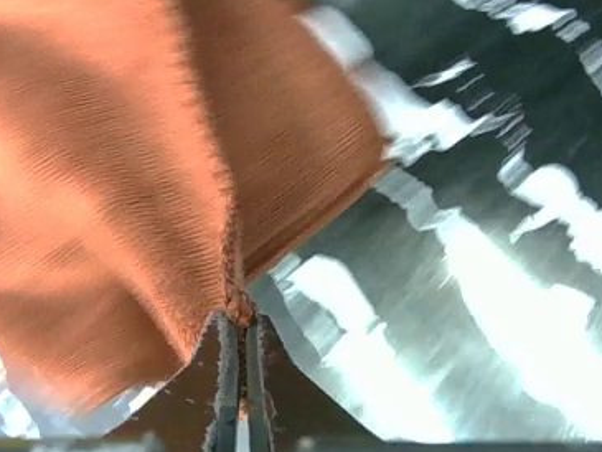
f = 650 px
Find which of the point at 485,33 and the point at 533,345 lies farther from the camera. Answer: The point at 533,345.
Find which of the point at 535,132 and the point at 352,352 lies farther from the camera. Answer: The point at 352,352.
Find which of the point at 423,398 and the point at 487,169 lies farther from the camera. Answer: The point at 423,398.
Quick one: depth of the point at 27,122 in metres? Answer: 0.184 meters.
Estimate the distance that separates the point at 352,352 and the point at 533,345. Report lengths in metres. Answer: 0.055 meters.
